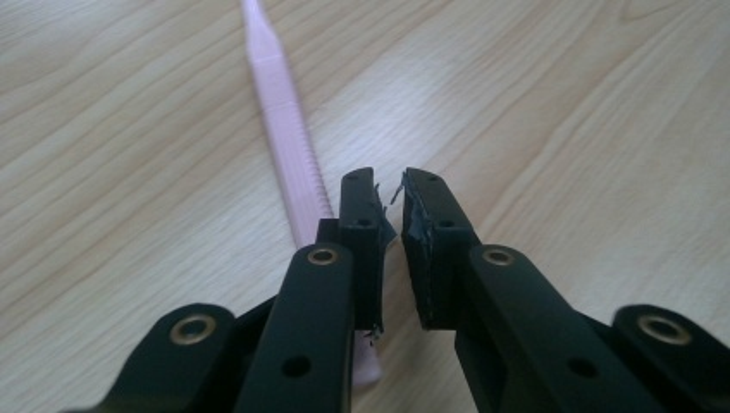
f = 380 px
the depth at the spot at (238, 40)? Answer in cm. Answer in a sentence. Answer: Measured from the camera, the spot at (238, 40) is 13.6 centimetres away.
How far back from the lens is the spot at (179, 186)? Answer in cm. Answer in a sentence. Answer: Relative to the camera, the spot at (179, 186) sits at a depth of 11.4 centimetres.
If you measured from the camera, would the spot at (505, 136) or the spot at (129, 197) be closer? Answer in a sentence. Answer: For the spot at (505, 136) versus the spot at (129, 197), closer to the camera is the spot at (129, 197).
I'd like the distance from the camera to the spot at (129, 126). Answer in cm. Tell me briefly. Answer: The spot at (129, 126) sits 12.0 centimetres from the camera.
